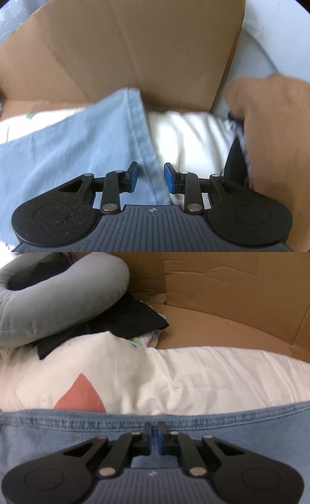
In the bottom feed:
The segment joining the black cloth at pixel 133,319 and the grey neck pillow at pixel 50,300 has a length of 5 inches.
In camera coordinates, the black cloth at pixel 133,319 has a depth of 9 inches.
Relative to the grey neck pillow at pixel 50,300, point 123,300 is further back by 4 inches.
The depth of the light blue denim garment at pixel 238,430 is 5 inches.
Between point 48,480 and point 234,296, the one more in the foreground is point 48,480.
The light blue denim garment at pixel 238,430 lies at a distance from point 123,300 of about 11 inches.
